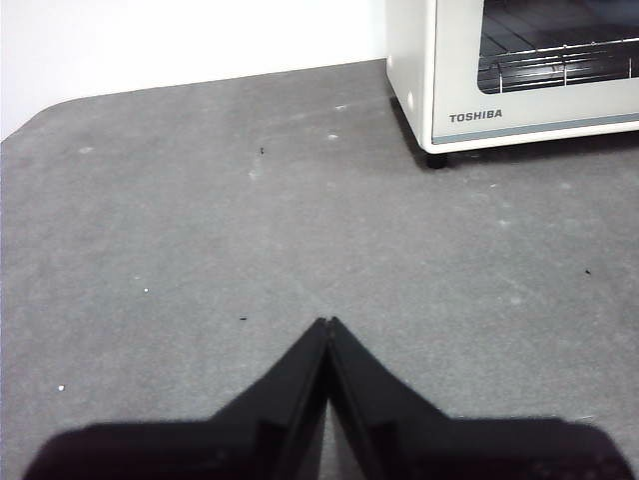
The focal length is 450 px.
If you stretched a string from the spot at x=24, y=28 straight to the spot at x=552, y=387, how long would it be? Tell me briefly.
Best guess: 73.5 cm.
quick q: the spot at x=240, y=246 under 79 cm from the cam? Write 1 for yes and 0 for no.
1
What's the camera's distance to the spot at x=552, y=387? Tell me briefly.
About 22.4 cm from the camera.
